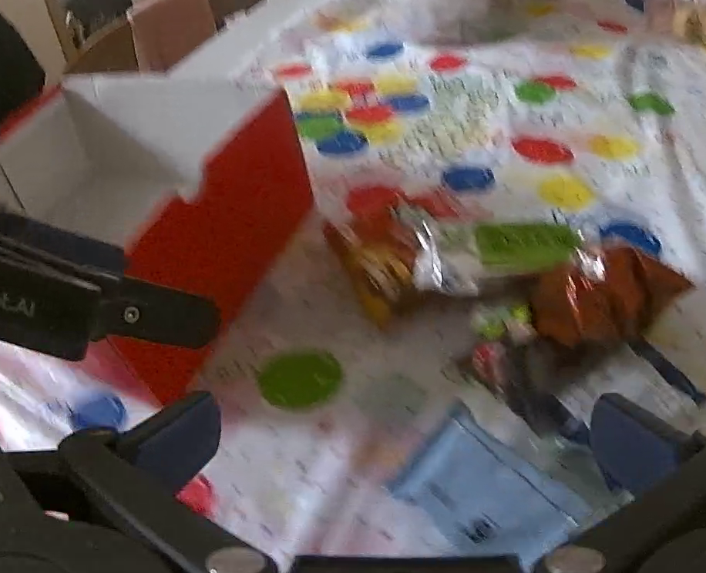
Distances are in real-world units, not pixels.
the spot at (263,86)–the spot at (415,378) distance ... 23 centimetres
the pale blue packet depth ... 26 centimetres
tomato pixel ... no tomato in this image
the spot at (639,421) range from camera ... 10 centimetres
